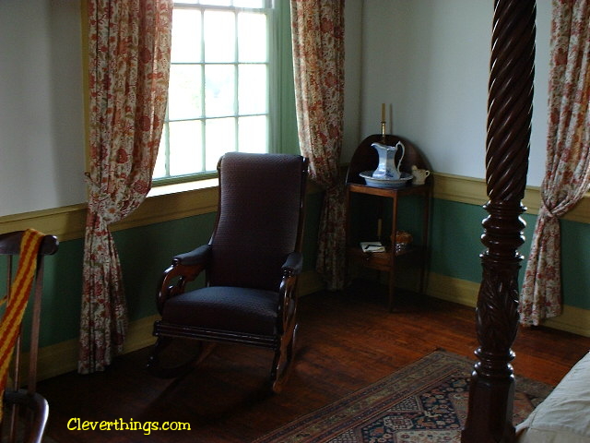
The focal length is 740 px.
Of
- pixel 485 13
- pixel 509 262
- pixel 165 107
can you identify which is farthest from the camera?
pixel 485 13

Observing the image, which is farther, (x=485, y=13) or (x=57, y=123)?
(x=485, y=13)

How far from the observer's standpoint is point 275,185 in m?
4.03

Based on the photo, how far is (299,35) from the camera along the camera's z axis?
15.1 ft

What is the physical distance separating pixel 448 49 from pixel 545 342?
1.96m

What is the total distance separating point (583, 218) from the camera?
14.1 feet

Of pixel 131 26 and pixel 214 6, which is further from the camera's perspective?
pixel 214 6

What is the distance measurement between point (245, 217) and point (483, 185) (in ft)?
5.41

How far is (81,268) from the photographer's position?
3787 millimetres

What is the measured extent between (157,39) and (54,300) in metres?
1.41

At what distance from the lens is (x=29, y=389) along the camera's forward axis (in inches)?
81.8

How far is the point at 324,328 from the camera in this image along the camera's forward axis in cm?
449

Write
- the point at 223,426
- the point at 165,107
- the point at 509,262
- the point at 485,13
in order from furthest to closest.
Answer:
the point at 485,13 → the point at 165,107 → the point at 223,426 → the point at 509,262

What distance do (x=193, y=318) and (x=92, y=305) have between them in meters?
0.58

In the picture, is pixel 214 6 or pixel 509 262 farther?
pixel 214 6

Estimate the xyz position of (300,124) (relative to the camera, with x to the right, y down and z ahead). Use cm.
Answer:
(4, -63, 480)

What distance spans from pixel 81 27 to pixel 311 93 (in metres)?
1.60

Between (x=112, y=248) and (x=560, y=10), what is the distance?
2.76m

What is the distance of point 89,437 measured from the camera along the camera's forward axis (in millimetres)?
3174

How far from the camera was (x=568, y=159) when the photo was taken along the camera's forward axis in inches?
165

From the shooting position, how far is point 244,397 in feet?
11.6

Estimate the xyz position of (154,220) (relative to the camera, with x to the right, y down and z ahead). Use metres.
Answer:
(-0.77, -0.01, 4.07)

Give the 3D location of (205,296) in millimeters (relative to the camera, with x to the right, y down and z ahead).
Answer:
(-437, 366, 3590)
